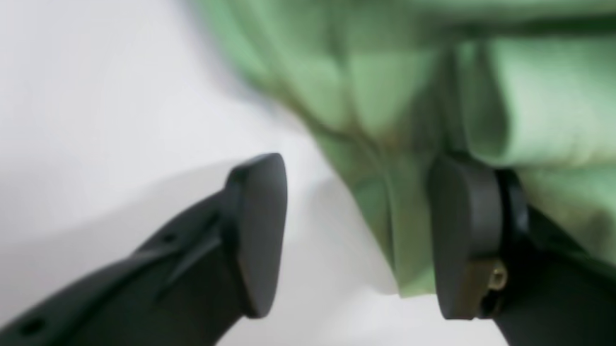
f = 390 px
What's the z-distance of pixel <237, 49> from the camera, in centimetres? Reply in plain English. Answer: The distance between the lens and pixel <237, 49> is 10.9 centimetres.
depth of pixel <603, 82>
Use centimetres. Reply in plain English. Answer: From the lens, pixel <603, 82> is about 8.8 centimetres away.
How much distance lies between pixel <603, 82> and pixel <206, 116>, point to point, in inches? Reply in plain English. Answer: Pixel <603, 82> and pixel <206, 116> are 4.2 inches apart.
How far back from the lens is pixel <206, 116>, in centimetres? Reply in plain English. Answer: The range from the camera to pixel <206, 116> is 12.0 centimetres.
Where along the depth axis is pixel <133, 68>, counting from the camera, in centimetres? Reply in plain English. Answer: The camera sees pixel <133, 68> at a depth of 12.0 centimetres.
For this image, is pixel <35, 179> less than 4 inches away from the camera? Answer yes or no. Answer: No
